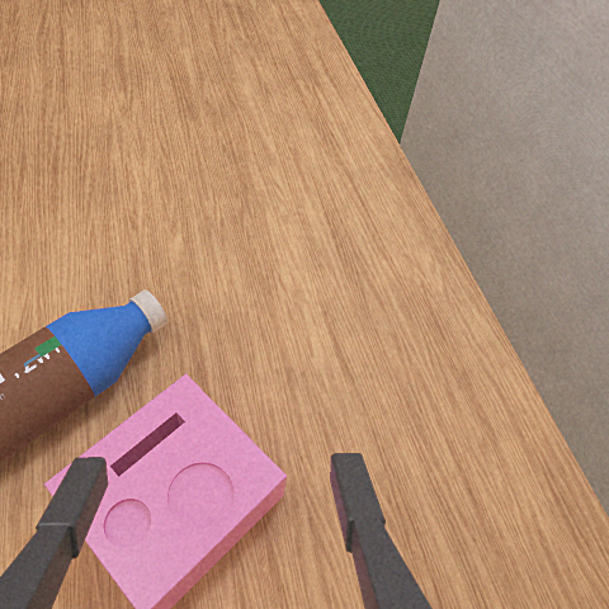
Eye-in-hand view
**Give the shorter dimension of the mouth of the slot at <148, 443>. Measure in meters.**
0.01

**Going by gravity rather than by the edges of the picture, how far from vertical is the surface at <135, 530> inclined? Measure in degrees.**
90

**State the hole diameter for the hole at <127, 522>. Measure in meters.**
0.03

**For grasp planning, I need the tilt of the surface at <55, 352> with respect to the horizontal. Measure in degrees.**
12

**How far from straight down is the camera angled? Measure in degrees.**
36

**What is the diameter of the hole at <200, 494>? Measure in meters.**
0.04

